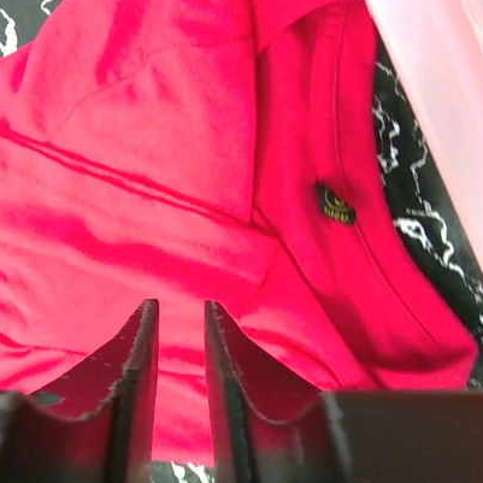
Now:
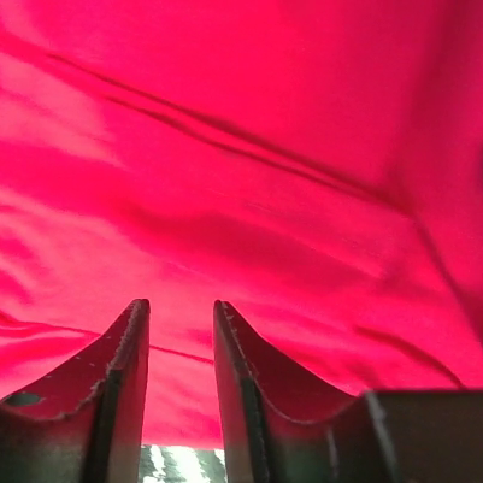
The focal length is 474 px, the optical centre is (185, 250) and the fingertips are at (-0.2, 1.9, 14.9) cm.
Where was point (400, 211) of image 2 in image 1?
[264, 233]
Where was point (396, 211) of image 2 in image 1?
[261, 233]
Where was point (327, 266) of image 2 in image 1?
[222, 277]
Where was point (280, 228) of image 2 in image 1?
[187, 251]
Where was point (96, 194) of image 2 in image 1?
[69, 234]
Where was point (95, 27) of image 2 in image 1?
[66, 124]
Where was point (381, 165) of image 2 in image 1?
[244, 202]
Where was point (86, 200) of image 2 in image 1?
[62, 239]
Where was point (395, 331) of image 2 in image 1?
[279, 330]
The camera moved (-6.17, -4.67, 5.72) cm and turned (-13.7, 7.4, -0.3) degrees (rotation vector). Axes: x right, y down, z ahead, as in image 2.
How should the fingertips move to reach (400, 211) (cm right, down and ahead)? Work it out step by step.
Same point in image 1: (264, 233)
Lens distortion: small
Without the rotation = (264, 233) rotated by (13.7, -7.4, 0.3) degrees = (204, 117)
Shift in x = 204 - 400 = -196 px
Pixels from centre = 204 - 185 = 19 px
Depth = (focal length × move right - pixels from centre × move ahead) / shift = (474 × (-6.17) - 19 × 5.72) / (-196) = (-2924.58 - 108.68) / (-196) = -3033.26 / (-196) = 15.5 cm
Right of the camera = (x - centre x) × depth / focal length = (400 - 185) × 15.5 / 474 = 7.0 cm
Down from the camera = (y - centre y) × depth / focal length = (211 - 250) × 15.5 / 474 = -1.3 cm
From the fingertips = (right, down, depth) - fingertips = (7.0, -1.3, 15.5) - (-0.2, 1.9, 14.9) = (7.2, -3.2, 0.6) cm
Would the fingertips close on that exact spot? no
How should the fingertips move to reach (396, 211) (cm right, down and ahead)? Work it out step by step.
Same point in image 1: (261, 233)
Lens distortion: small
Without the rotation = (261, 233) rotated by (13.7, -7.4, 0.3) degrees = (201, 117)
Shift in x = 201 - 396 = -195 px
Pixels from centre = 201 - 185 = 16 px
Depth = (focal length × move right - pixels from centre × move ahead) / shift = (474 × (-6.17) - 16 × 5.72) / (-195) = (-2924.58 - 91.52) / (-195) = -3016.1 / (-195) = 15.5 cm
Right of the camera = (x - centre x) × depth / focal length = (396 - 185) × 15.5 / 474 = 6.9 cm
Down from the camera = (y - centre y) × depth / focal length = (211 - 250) × 15.5 / 474 = -1.3 cm
From the fingertips = (right, down, depth) - fingertips = (6.9, -1.3, 15.5) - (-0.2, 1.9, 14.9) = (7.1, -3.2, 0.6) cm
Would the fingertips close on that exact spot? no
